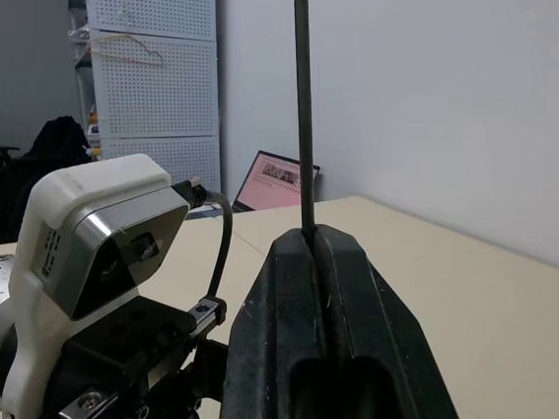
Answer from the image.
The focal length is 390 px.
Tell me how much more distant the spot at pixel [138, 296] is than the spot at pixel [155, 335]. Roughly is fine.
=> 27 mm.
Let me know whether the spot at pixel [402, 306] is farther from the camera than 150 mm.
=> No.
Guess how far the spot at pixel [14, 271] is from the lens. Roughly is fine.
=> 132 mm.
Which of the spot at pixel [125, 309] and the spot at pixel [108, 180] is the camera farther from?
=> The spot at pixel [125, 309].
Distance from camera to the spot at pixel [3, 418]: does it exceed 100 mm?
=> Yes.
